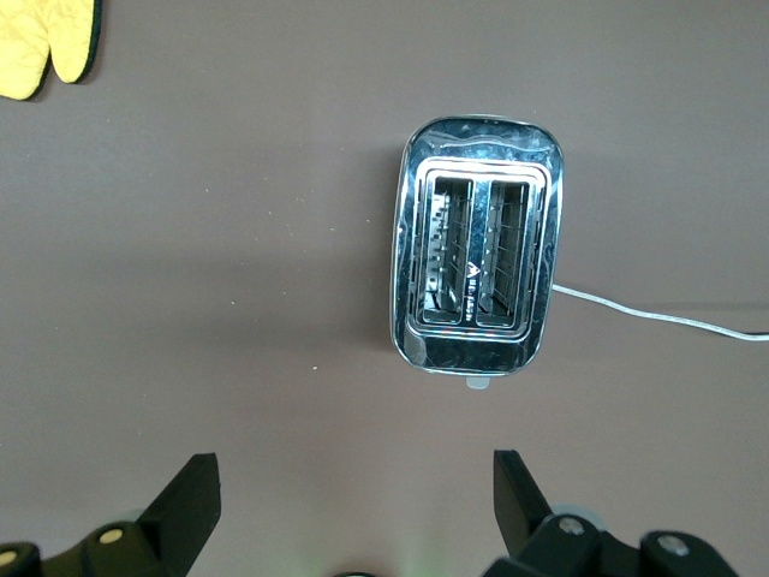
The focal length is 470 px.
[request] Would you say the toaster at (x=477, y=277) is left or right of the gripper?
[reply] right
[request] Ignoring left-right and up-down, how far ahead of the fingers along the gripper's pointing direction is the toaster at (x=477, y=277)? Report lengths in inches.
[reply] 11.4 inches
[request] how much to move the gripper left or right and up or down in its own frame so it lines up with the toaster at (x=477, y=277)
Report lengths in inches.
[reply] 4.0 inches to the right, then 1.5 inches up
